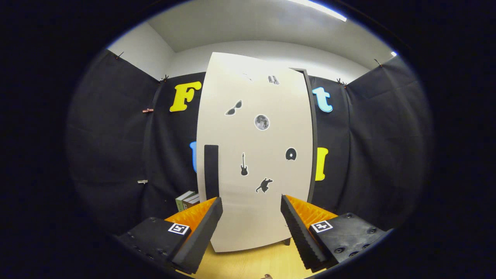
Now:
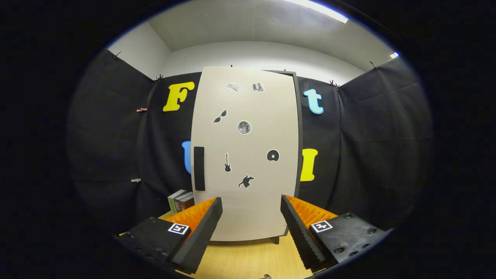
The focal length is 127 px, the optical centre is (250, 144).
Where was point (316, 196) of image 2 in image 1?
[326, 196]
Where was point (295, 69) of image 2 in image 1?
[303, 67]
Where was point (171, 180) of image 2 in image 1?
[179, 182]
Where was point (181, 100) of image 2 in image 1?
[188, 100]
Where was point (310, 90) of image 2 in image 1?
[318, 88]
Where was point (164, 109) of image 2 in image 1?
[171, 109]
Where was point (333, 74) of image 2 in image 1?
[339, 72]
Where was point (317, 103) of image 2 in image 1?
[326, 101]
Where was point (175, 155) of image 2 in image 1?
[183, 156]
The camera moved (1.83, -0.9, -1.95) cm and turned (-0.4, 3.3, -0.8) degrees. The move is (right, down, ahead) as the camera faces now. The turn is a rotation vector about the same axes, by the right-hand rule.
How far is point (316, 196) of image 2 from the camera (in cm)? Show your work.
In image 1: (326, 196)
Lens distortion: too large to triangulate
Depth: about 96.0 cm
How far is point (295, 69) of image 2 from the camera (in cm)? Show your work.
In image 1: (303, 67)
Lens distortion: too large to triangulate
Depth: about 103.2 cm
